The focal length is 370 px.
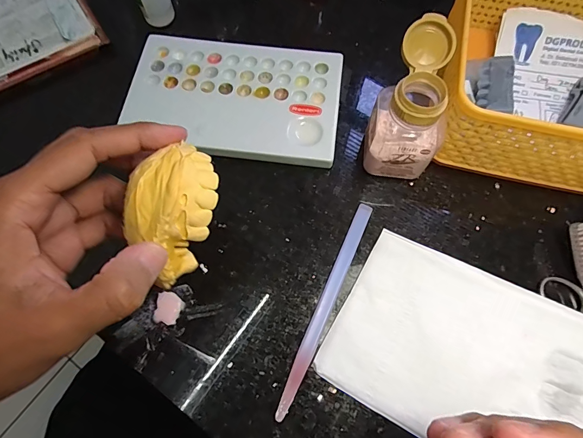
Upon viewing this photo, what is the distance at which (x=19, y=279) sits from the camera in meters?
0.143

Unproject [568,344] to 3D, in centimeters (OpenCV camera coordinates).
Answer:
(15.6, 7.1, 20.6)

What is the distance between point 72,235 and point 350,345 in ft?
0.547

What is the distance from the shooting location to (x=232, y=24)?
20.26 inches

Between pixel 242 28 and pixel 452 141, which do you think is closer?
pixel 452 141

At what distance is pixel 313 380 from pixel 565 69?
28.0 cm

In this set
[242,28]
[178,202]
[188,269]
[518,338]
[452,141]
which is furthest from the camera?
[242,28]

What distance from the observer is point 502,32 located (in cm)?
26.6

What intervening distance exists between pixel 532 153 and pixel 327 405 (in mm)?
195

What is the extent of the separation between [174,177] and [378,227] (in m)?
0.141

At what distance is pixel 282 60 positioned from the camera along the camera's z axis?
27.9 centimetres

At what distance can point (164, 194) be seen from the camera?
158 millimetres

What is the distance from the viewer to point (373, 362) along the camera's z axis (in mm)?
214

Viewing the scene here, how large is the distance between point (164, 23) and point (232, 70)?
8.2cm

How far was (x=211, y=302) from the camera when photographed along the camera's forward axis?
0.752 ft

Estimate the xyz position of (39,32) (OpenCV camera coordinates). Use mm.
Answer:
(-193, -143, 279)

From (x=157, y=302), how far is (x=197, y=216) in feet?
0.304

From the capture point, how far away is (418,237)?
243 millimetres

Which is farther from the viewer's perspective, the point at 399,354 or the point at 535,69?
the point at 535,69

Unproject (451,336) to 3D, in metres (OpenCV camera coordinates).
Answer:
(0.095, 0.070, 0.216)

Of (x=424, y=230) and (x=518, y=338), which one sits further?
(x=424, y=230)

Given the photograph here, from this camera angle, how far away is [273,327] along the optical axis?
0.732ft

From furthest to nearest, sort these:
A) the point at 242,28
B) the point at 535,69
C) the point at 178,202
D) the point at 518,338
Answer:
the point at 242,28, the point at 535,69, the point at 518,338, the point at 178,202
